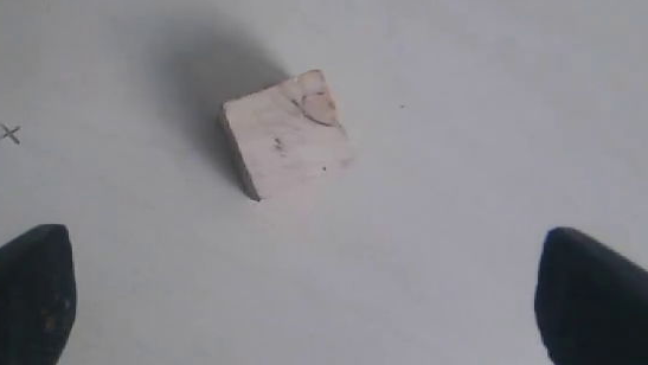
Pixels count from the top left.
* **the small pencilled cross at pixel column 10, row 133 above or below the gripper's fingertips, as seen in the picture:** above
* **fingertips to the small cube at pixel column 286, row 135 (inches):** 3.8
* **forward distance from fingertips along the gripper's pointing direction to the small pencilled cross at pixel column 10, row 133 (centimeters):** 11.3
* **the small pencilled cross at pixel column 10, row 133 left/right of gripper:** left
